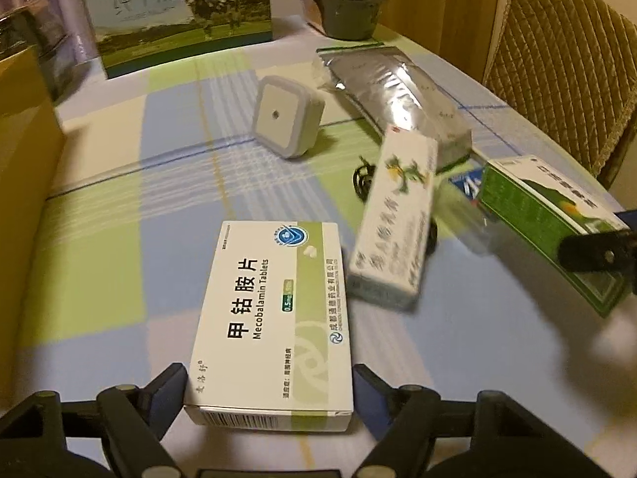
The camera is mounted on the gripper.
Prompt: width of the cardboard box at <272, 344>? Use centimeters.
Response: ~6.5 centimeters

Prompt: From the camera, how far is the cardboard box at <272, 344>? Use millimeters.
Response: ~151 millimeters

